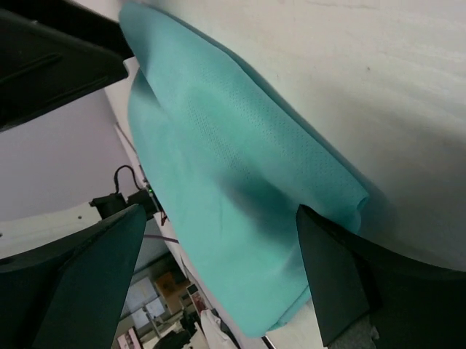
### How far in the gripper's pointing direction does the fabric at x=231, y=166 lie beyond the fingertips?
0.024 metres

